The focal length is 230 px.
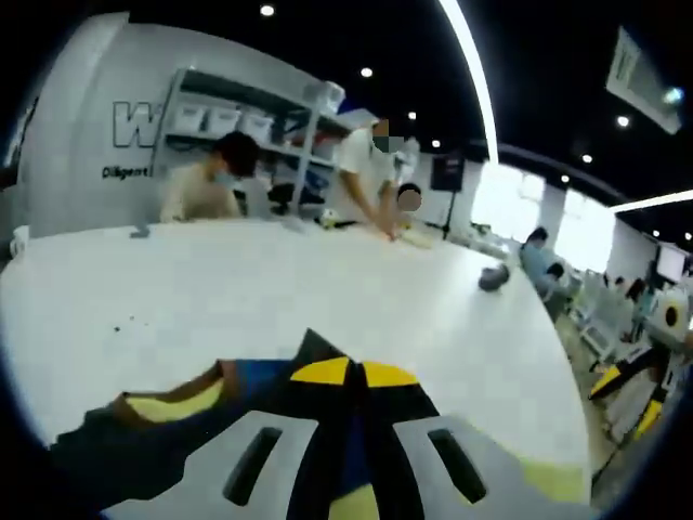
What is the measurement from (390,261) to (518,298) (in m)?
0.521

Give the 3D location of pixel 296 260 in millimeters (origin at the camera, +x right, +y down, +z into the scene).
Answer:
(-144, 1, 581)

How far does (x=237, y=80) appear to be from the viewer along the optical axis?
1.387 m

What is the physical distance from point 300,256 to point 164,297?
0.392m

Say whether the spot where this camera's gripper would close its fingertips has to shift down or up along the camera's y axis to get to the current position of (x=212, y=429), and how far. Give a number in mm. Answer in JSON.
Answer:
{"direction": "down", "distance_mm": 87}

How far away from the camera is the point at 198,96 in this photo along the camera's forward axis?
4.946 ft

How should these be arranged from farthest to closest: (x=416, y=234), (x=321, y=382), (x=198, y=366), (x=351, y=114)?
(x=351, y=114), (x=416, y=234), (x=198, y=366), (x=321, y=382)

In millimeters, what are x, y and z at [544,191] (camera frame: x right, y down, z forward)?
(4210, -1511, 3576)

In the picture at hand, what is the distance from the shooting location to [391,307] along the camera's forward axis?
45.1cm

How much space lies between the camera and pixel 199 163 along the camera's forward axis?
873 mm

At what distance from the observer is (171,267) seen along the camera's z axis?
36.5 centimetres

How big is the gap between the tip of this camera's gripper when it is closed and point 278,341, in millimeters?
185

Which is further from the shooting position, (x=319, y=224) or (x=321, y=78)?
(x=321, y=78)

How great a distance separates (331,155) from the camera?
8.939 feet

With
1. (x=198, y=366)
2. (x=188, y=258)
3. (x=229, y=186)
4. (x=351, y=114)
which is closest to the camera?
(x=198, y=366)

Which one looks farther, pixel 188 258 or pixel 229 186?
pixel 229 186

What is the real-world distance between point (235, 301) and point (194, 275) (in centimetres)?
12.5

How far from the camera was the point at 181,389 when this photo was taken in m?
0.147

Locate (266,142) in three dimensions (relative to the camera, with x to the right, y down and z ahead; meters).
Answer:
(-0.815, -1.123, 1.892)

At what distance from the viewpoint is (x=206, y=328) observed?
251 millimetres

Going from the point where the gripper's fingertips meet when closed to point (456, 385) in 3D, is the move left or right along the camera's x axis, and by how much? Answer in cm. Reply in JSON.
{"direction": "right", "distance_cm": 14.2}

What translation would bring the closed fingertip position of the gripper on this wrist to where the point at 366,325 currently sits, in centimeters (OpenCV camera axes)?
(2.6, 5.6, 24.1)

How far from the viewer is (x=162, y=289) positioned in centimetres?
28.9

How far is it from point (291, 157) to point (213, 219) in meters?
1.996

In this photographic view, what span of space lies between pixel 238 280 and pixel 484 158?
18.026ft

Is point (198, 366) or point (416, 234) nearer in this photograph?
point (198, 366)

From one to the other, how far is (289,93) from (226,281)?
9.998 ft
